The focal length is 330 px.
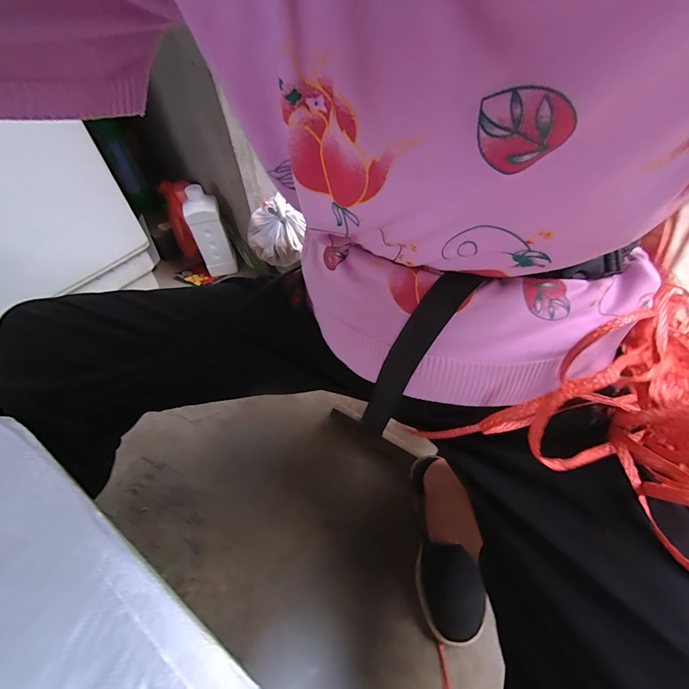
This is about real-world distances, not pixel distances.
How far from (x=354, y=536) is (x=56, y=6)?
0.581 m

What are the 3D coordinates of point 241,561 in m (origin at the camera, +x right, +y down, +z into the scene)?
(-0.153, 0.324, 0.488)

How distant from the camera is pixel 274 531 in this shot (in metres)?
0.513

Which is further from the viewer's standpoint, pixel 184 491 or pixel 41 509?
pixel 184 491

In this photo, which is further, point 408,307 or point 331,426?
point 331,426

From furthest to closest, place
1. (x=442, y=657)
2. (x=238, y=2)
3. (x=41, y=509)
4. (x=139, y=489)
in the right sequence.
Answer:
(x=139, y=489)
(x=442, y=657)
(x=41, y=509)
(x=238, y=2)

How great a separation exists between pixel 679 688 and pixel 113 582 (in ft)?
1.050

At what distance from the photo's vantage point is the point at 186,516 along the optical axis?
1.720 feet

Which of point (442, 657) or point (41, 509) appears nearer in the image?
point (41, 509)

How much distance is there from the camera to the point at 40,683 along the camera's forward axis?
209 millimetres

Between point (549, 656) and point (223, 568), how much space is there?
1.446 feet

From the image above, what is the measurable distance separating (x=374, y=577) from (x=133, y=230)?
87.1cm

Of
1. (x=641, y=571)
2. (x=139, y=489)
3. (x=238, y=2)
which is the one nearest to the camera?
(x=238, y=2)

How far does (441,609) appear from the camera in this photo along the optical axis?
42.2cm

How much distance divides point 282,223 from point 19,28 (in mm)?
577

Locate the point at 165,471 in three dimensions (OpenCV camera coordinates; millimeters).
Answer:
(-308, 219, 562)

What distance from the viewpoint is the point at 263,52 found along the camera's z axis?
147mm

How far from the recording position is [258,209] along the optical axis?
700 millimetres

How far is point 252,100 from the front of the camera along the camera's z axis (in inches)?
6.53

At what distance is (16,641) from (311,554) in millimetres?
342

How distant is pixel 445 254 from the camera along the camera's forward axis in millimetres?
213

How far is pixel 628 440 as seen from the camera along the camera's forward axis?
22.6cm

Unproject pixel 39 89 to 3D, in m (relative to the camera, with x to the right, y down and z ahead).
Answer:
(-0.135, -0.113, 0.145)
